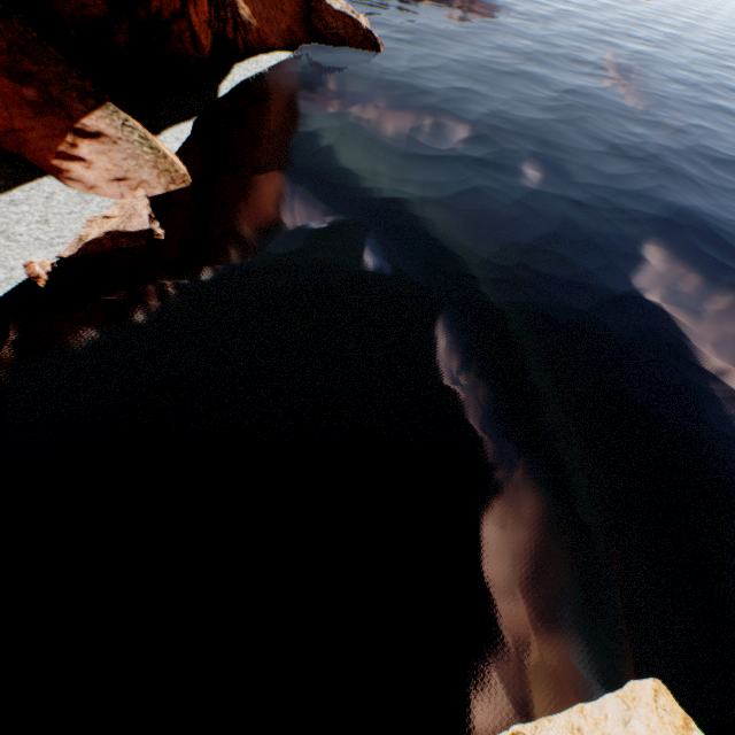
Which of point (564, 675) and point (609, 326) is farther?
point (609, 326)

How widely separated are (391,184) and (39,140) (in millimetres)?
11627

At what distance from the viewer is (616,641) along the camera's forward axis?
6707 millimetres

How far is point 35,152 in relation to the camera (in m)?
10.9

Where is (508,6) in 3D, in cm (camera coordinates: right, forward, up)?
(1896, 4953, 4868)

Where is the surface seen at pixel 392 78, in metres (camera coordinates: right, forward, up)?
(1.58, 23.50, 18.47)

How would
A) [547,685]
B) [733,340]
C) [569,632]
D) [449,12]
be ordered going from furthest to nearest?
[449,12]
[733,340]
[569,632]
[547,685]

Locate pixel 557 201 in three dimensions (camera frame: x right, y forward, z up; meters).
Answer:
(8.78, 16.97, 7.66)

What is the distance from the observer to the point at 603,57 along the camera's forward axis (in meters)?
39.1

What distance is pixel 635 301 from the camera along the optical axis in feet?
43.3

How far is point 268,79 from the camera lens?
20.0m

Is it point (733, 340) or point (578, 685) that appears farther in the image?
point (733, 340)

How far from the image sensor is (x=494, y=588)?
22.5 ft

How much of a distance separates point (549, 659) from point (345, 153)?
59.6ft

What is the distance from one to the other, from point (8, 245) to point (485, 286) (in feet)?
44.4

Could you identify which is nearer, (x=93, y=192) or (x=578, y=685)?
(x=578, y=685)

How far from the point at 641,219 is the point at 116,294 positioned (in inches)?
847

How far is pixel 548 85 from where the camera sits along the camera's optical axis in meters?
28.8

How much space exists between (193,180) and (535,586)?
15.7 metres

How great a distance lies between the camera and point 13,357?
26.3 ft

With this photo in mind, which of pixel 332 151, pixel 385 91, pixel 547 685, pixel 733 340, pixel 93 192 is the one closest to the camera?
pixel 547 685

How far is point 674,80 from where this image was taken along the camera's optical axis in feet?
125

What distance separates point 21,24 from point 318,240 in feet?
36.7
